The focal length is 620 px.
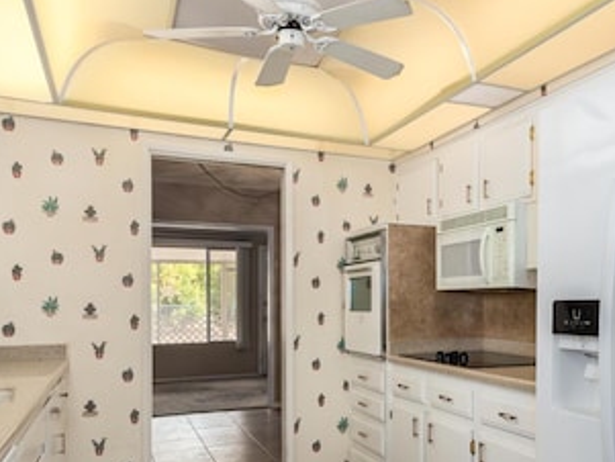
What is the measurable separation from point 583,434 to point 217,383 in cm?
833

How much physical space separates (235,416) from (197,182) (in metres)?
2.71

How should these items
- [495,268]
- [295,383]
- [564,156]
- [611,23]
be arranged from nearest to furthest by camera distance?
1. [564,156]
2. [611,23]
3. [495,268]
4. [295,383]

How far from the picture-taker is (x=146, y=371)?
404 centimetres

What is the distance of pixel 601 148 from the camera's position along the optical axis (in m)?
1.70

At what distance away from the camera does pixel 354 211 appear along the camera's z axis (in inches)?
178

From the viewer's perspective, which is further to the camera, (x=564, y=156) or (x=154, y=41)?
(x=154, y=41)

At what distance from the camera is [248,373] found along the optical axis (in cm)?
1007

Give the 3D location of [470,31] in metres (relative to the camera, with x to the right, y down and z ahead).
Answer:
(0.80, -0.96, 3.01)

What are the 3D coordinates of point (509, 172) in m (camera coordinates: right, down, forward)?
(1.07, -0.31, 3.17)

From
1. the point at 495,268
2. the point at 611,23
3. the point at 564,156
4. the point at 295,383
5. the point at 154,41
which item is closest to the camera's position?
the point at 564,156

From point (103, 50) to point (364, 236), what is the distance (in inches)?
69.8

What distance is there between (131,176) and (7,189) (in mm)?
641

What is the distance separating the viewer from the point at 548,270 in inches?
75.0

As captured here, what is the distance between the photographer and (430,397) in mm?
3167

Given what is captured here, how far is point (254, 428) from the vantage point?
246 inches

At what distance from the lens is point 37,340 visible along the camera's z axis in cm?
391

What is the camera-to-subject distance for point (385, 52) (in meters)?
3.48

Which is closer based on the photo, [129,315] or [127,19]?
[127,19]

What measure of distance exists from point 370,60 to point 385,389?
200cm

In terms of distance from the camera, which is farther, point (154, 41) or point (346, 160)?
point (346, 160)

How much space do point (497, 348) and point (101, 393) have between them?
7.89 ft

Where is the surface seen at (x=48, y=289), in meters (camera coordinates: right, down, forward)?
(-1.44, 0.36, 3.95)
